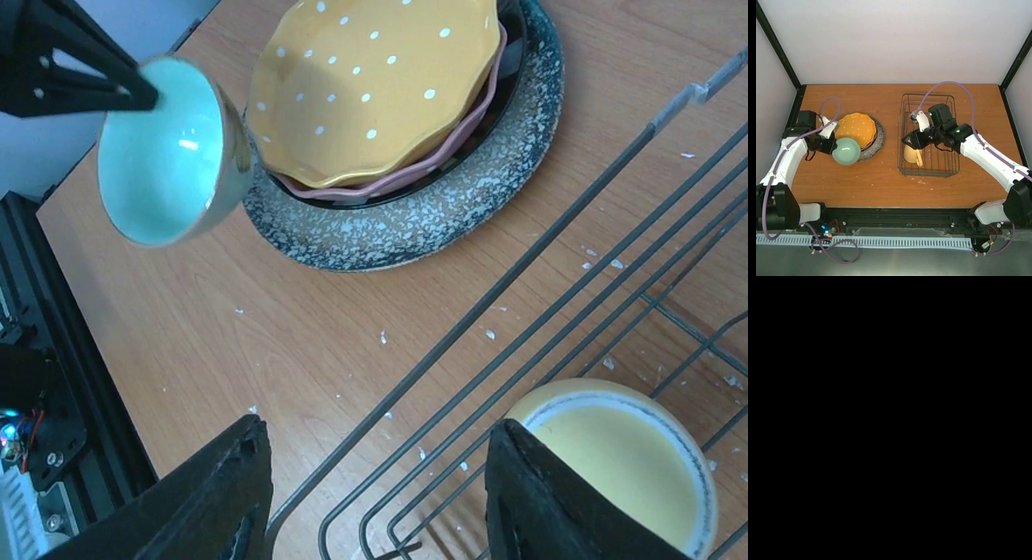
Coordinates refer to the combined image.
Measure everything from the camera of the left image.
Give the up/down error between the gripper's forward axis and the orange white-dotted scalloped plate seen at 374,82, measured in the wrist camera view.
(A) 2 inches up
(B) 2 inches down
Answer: A
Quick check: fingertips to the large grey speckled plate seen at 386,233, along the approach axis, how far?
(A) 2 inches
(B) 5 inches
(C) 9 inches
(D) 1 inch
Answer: C
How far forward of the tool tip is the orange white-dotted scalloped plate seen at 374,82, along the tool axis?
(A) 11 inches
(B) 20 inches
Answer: A
